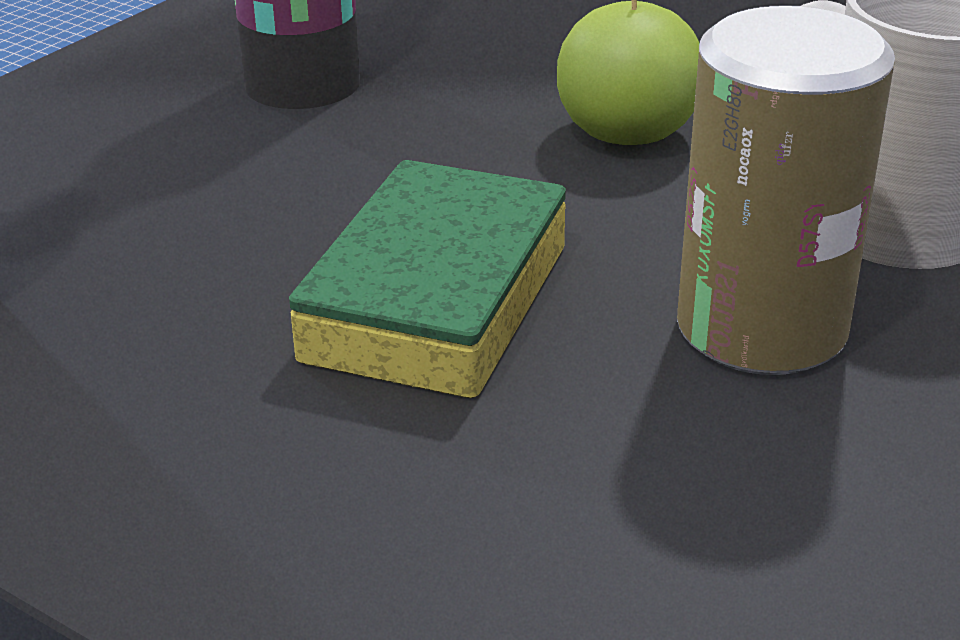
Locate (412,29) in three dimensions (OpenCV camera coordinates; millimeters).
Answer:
(-38, -163, 804)

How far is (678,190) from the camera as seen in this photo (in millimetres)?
651

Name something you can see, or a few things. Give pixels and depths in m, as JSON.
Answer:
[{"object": "can", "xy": [780, 185], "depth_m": 0.486}]

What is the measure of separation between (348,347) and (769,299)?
0.506ft

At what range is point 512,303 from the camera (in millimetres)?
545

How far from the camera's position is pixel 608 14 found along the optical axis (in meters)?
0.659

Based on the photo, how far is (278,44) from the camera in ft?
2.310

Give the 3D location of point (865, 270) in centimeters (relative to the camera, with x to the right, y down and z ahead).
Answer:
(16.0, -2.1, 59.4)

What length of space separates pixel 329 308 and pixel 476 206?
0.089m

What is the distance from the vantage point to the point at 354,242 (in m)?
0.559

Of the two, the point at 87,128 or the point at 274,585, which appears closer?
the point at 274,585

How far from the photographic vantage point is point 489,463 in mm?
496

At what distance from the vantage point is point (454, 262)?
1.791ft

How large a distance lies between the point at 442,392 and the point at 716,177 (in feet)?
0.415

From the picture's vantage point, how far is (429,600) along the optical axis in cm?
44.2

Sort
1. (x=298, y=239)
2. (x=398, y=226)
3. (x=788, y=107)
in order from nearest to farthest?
(x=788, y=107) → (x=398, y=226) → (x=298, y=239)

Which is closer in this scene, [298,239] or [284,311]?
[284,311]

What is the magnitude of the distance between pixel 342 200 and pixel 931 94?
0.842 feet
